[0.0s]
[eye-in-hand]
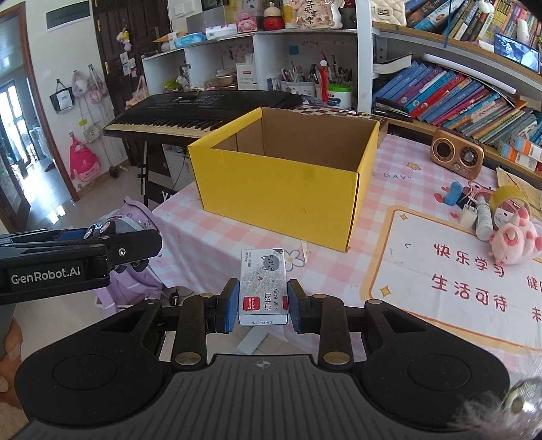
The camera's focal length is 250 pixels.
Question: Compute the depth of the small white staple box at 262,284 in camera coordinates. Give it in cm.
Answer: 13.9 centimeters.

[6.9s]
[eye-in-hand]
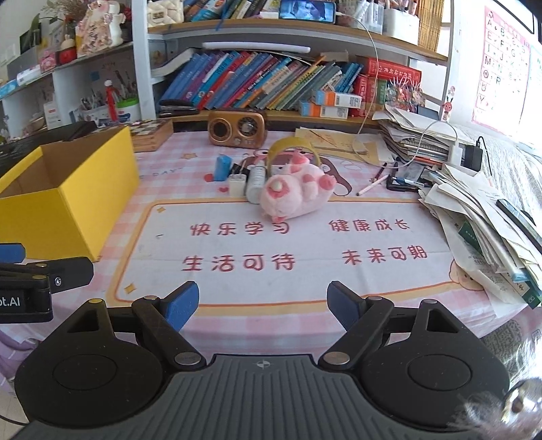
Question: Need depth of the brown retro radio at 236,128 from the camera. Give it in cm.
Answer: 53.0 centimeters.

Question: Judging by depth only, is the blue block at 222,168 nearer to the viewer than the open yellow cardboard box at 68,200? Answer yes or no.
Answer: No.

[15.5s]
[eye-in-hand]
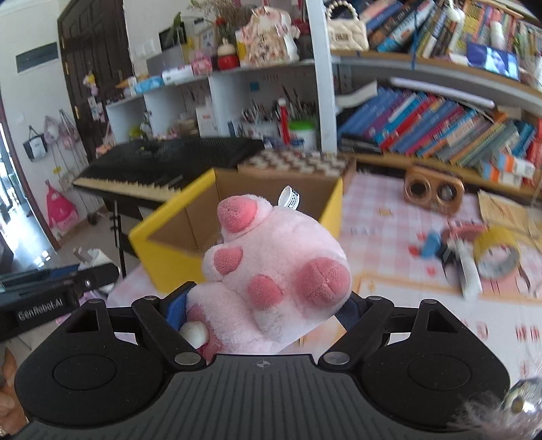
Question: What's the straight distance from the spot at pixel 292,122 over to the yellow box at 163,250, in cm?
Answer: 64.2 centimeters.

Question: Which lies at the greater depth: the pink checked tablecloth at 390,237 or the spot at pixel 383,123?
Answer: The spot at pixel 383,123.

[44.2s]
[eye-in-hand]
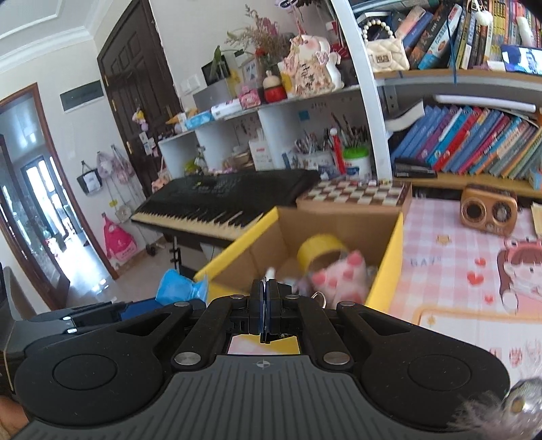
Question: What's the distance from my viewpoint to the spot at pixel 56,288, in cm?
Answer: 202.6 centimeters.

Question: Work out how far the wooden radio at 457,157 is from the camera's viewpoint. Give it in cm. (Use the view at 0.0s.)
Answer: 42.6 centimeters.

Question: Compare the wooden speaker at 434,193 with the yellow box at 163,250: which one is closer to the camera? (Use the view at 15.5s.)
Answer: The yellow box.

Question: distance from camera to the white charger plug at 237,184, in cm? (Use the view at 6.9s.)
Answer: 38.9 centimeters.

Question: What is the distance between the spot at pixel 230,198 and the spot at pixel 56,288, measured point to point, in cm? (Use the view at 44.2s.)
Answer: 257.8 centimeters.

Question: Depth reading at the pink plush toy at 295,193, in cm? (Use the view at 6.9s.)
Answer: 31.6 centimeters.

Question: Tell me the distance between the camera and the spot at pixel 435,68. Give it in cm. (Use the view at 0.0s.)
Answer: 48.8 centimeters.

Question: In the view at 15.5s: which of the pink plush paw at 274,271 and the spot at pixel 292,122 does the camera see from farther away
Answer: The spot at pixel 292,122.

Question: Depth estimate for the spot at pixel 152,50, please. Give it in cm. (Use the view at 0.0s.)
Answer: 128.2 centimeters.

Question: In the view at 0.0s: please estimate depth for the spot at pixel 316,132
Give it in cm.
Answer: 44.2 centimeters.

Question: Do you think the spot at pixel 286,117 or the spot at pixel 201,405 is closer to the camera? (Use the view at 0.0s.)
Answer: The spot at pixel 201,405.

